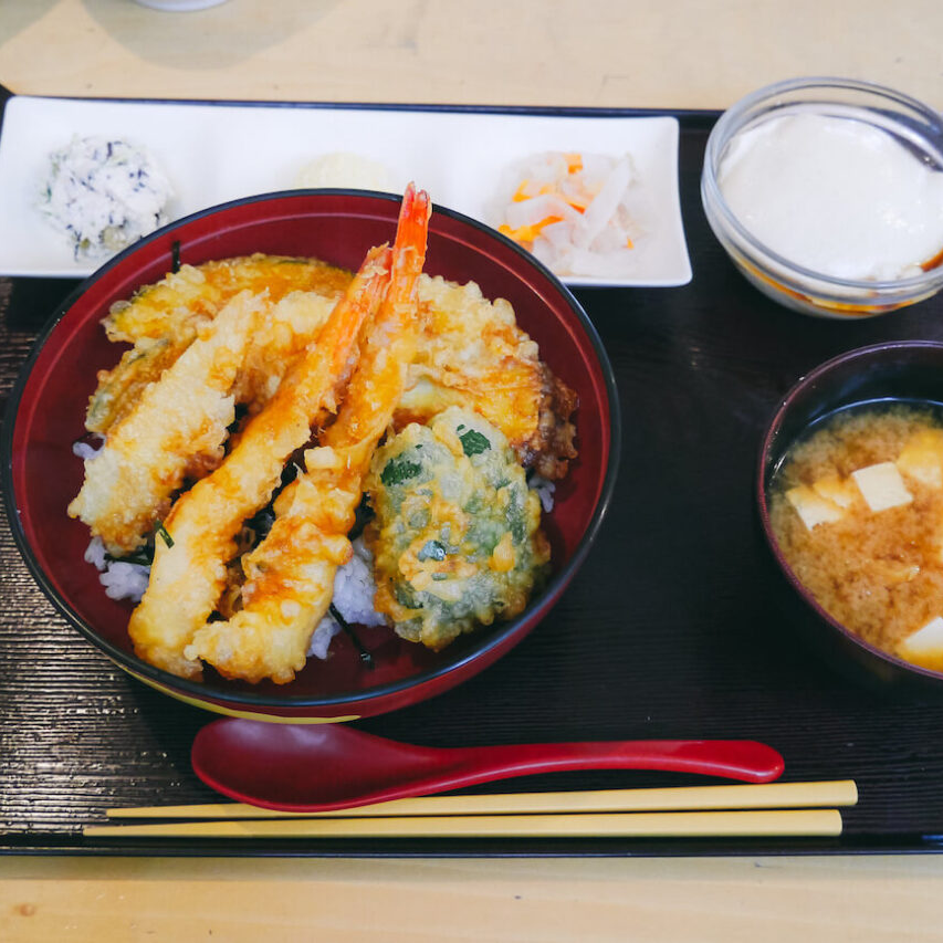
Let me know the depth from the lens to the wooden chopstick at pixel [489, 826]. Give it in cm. 28.0
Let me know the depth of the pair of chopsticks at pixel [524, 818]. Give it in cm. 28.3
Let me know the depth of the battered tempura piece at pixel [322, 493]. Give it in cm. 28.1
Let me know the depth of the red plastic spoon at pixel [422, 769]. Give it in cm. 28.8
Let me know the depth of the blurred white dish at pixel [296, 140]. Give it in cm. 40.5
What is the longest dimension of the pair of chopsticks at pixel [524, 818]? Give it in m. 0.217
